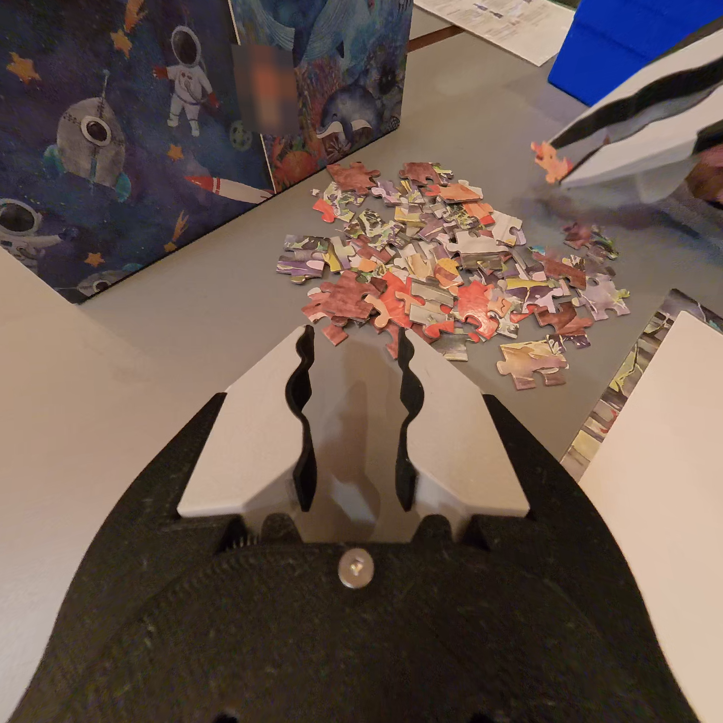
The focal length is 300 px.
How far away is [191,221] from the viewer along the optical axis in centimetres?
19.7

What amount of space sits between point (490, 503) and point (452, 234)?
0.211 meters

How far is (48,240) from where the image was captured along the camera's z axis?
0.494ft

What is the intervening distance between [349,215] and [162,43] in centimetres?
12.8

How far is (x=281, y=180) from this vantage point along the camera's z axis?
0.229 meters

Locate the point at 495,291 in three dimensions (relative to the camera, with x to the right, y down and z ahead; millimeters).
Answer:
(93, -49, 212)

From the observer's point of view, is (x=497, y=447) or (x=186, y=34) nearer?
(x=497, y=447)

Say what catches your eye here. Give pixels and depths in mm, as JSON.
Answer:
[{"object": "box", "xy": [117, 129], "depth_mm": 146}, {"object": "grey table", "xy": [218, 313], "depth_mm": 186}]

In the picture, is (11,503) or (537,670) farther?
(11,503)

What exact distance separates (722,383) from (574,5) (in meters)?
3.750

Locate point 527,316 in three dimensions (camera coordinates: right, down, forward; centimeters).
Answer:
(11.6, -3.1, 21.3)

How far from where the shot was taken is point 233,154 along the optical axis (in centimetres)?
19.2

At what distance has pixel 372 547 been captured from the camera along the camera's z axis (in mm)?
53

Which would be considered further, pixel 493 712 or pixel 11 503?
pixel 11 503

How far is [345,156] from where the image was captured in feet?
0.856

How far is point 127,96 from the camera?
5.59 inches

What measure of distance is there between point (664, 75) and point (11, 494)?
1.407 feet

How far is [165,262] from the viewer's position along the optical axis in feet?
0.647
